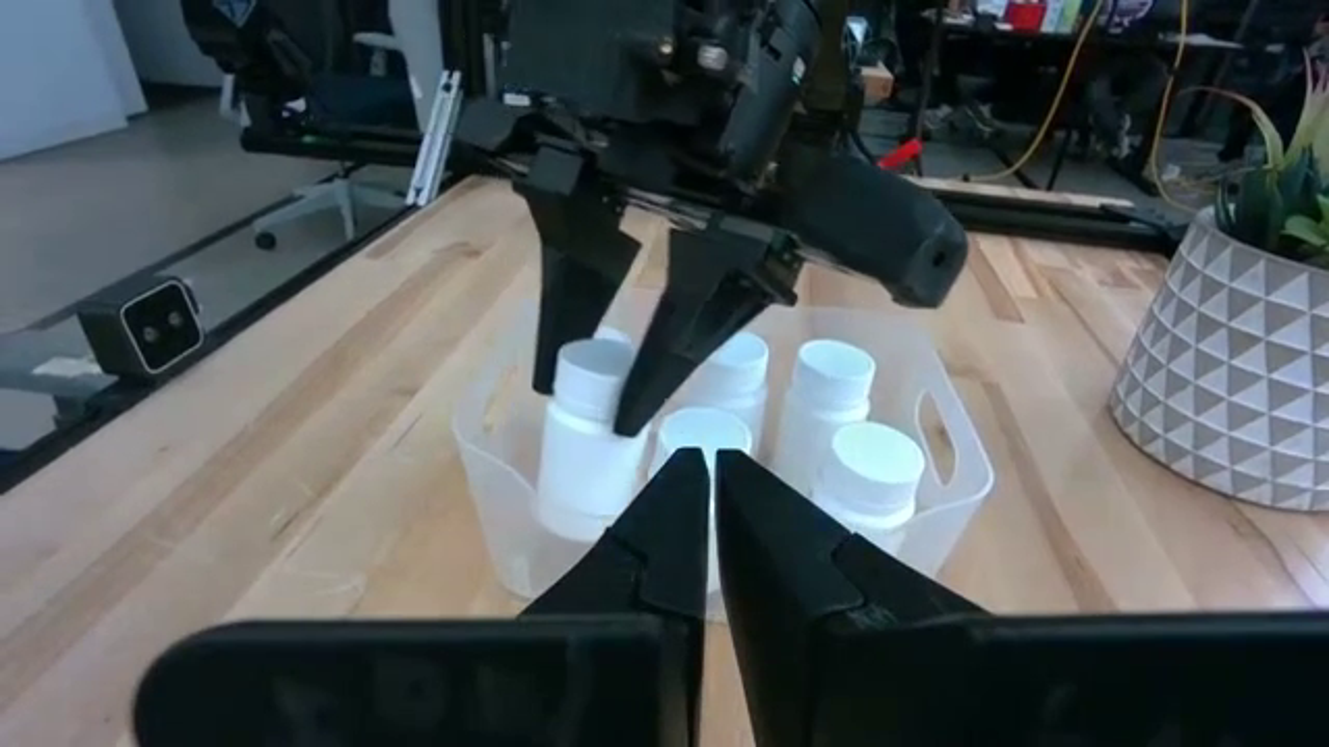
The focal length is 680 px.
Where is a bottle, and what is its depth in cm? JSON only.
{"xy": [588, 455], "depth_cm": 24.5}
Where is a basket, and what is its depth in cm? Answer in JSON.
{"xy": [547, 557], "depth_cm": 27.1}
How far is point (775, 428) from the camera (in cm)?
37.9
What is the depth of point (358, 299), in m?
0.487
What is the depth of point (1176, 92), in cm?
377.4
